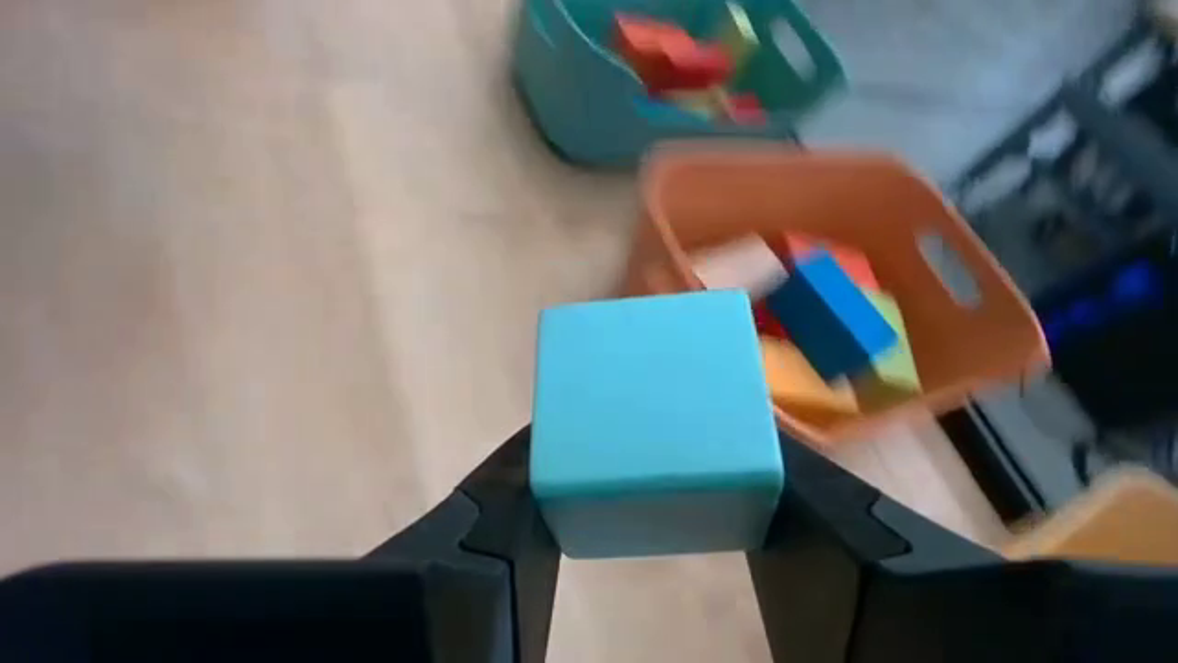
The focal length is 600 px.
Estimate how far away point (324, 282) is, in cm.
25.9
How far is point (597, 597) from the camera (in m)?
0.230
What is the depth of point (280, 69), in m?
0.316
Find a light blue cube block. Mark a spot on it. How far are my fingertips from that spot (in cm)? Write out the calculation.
Where the fingertips would meet: at (650, 436), depth: about 10.9 cm
Light blue cube block: at (648, 415), depth: about 8.0 cm
Forward = object depth - fingertip depth = 8.0 - 10.9 = -2.9 cm
Right of the fingertips: about -0.3 cm
Down from the fingertips: about -0.8 cm
Straight-line distance = sqrt(forward^2 + right^2 + down^2) = sqrt((-2.9)^2 + (-0.3)^2 + (-0.8)^2) = 3.0 cm
